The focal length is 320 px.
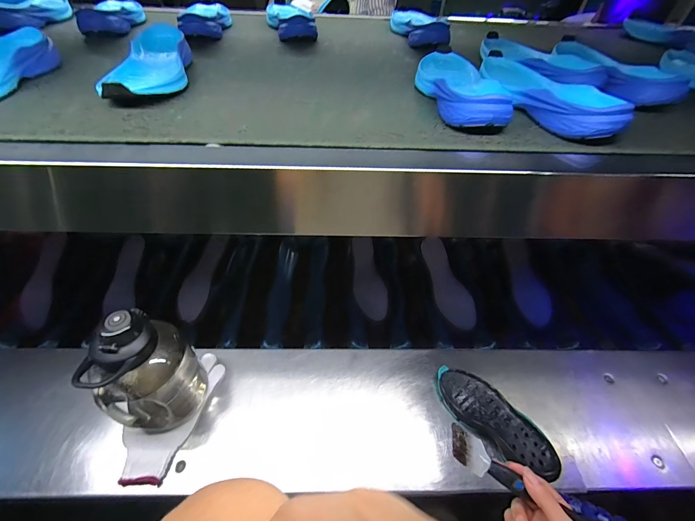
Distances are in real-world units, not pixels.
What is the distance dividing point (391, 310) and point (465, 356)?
0.179 m

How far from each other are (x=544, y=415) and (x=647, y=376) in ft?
0.835

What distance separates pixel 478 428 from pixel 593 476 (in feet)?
0.619

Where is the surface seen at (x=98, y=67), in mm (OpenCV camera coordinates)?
(-419, -325, 542)

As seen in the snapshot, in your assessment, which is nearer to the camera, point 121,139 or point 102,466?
point 121,139

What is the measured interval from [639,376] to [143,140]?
3.023 feet

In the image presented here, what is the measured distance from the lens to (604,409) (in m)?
0.596

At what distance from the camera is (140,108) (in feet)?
1.412

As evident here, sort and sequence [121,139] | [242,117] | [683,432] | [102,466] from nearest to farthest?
[121,139] < [242,117] < [102,466] < [683,432]

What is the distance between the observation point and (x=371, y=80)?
0.535 metres

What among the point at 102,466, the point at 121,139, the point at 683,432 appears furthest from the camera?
the point at 683,432

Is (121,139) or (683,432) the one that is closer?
(121,139)

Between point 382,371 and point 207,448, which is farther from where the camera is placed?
point 382,371

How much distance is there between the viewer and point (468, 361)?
62.3cm

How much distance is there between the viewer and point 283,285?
779 mm

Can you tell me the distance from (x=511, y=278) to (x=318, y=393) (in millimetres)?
534

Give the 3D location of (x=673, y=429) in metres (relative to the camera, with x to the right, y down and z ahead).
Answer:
(0.608, 0.316, 0.601)

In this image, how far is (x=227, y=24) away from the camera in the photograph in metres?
0.730

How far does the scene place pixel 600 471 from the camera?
518 mm

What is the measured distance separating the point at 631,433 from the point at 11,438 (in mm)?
1031

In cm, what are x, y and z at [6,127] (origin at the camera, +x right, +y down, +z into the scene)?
(-40.0, -15.6, 37.7)

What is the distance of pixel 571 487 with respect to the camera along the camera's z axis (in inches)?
19.98

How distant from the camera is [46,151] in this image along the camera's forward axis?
1.084 feet
